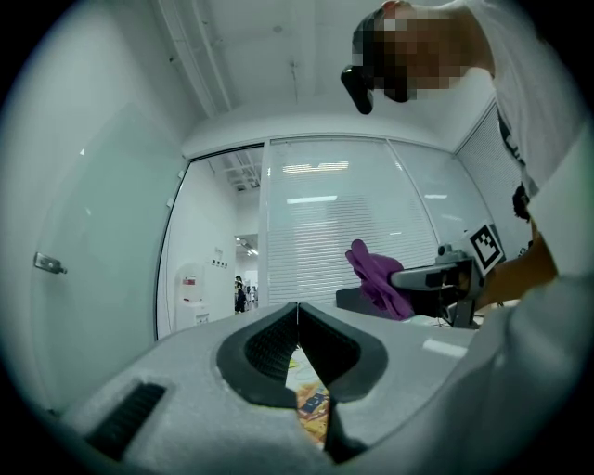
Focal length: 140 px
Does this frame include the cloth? Yes.
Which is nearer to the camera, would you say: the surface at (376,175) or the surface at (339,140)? surface at (376,175)
